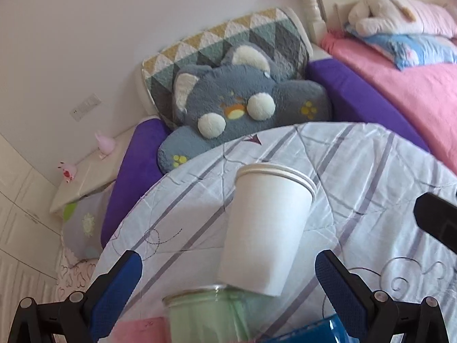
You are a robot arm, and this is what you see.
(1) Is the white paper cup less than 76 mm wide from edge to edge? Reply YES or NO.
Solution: YES
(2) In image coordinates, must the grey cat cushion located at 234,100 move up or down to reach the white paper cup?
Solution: down
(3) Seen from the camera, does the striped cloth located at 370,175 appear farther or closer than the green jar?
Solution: farther
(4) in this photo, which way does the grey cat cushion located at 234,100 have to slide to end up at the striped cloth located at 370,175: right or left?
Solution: right
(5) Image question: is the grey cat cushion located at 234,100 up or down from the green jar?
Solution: up
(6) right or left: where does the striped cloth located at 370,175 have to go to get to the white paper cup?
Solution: left
